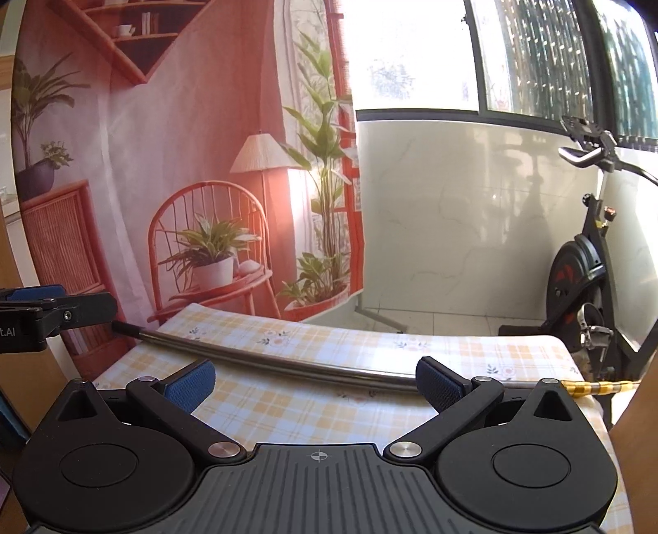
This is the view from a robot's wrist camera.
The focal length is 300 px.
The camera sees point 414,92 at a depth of 1332 mm.
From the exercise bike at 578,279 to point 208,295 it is 1350 mm.
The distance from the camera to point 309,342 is 603 mm.
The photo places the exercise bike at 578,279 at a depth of 911 mm.
